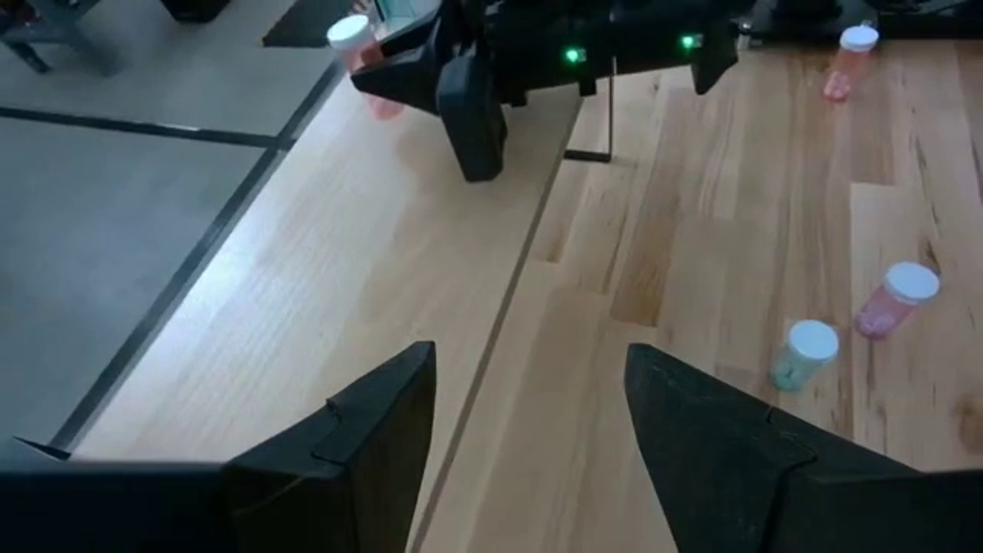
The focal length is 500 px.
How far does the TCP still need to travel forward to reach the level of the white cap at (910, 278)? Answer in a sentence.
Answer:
Ignoring sideways offset, the white cap at (910, 278) is ahead of the fingertips along the approach axis by 7 inches.
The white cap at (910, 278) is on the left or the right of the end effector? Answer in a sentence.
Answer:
The lateral correction needed for the white cap at (910, 278) is to the right.
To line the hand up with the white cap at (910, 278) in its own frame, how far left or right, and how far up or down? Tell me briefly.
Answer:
Move 10 inches right and 2 inches down.
